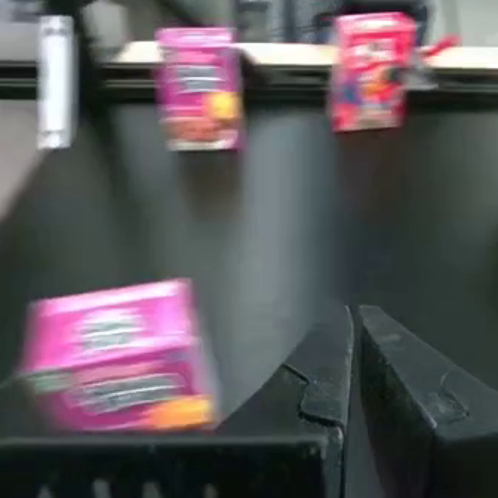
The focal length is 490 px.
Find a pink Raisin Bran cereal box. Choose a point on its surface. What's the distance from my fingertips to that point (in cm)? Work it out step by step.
Where the fingertips would meet: pixel (369, 337), depth ~ 10.9 cm
Pink Raisin Bran cereal box: pixel (196, 76), depth ~ 47.8 cm
Ahead = object depth - fingertip depth = 47.8 - 10.9 = 36.9 cm
Right of the fingertips ~ -13.4 cm
Down from the fingertips ~ -19.4 cm
Straight-line distance = sqrt(ahead**2 + right**2 + down**2) = sqrt(36.9**2 + (-13.4)**2 + (-19.4)**2) = 43.8 cm
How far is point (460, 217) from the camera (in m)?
0.477
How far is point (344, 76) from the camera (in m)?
0.541
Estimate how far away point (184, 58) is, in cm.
46.5
